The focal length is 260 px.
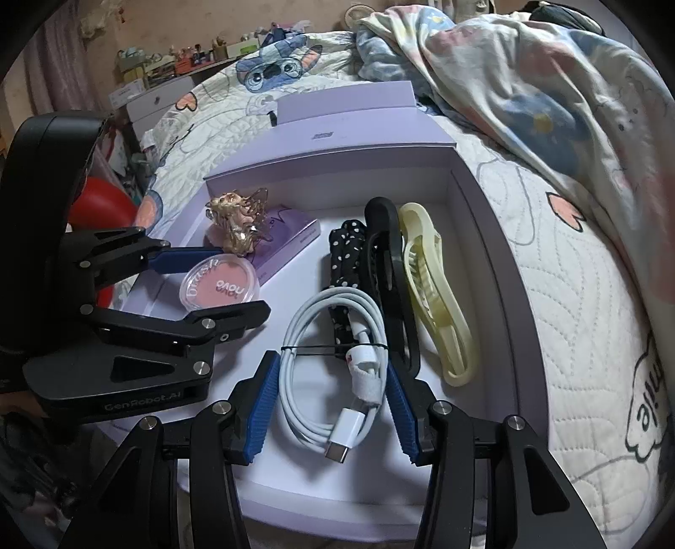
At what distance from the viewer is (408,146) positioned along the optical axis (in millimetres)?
166

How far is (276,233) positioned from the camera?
192 mm

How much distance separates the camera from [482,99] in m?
0.252

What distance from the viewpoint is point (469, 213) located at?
14.6cm

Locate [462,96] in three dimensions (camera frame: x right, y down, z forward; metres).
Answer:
(0.199, -0.295, 0.281)

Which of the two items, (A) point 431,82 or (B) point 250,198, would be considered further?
(A) point 431,82

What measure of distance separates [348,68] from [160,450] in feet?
2.663

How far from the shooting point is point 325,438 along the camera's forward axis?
93mm

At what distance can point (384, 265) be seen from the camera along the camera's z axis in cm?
13.9

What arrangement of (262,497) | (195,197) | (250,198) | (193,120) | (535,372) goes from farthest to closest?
(193,120) > (195,197) > (250,198) > (262,497) > (535,372)

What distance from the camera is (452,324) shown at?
0.118 meters

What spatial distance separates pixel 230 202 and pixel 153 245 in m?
0.062

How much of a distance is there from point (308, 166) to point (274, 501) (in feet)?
0.725

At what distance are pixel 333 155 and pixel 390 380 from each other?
16.4cm

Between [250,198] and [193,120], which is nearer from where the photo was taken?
[250,198]

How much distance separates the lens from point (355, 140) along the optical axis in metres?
0.181

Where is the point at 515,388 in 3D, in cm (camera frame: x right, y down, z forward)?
(7.5, 4.1, 8.2)
